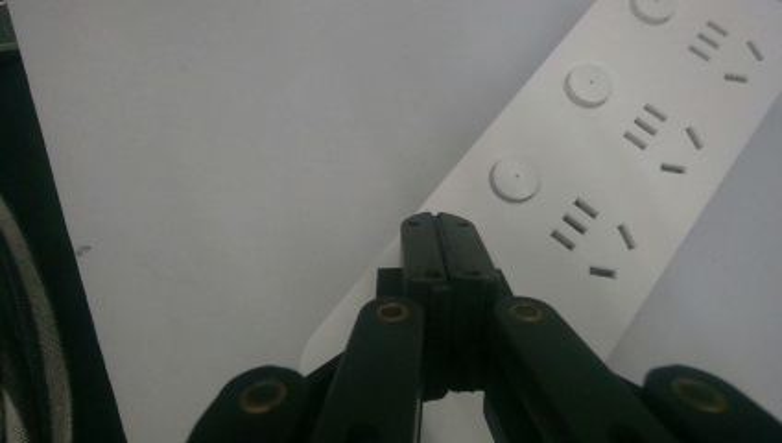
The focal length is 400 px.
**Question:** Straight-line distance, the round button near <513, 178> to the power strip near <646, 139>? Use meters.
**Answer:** 0.048m

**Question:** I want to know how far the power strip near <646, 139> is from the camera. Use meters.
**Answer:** 0.130m

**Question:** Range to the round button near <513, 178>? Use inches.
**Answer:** 4.9in

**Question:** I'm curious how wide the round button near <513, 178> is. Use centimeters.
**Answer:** 1.5cm

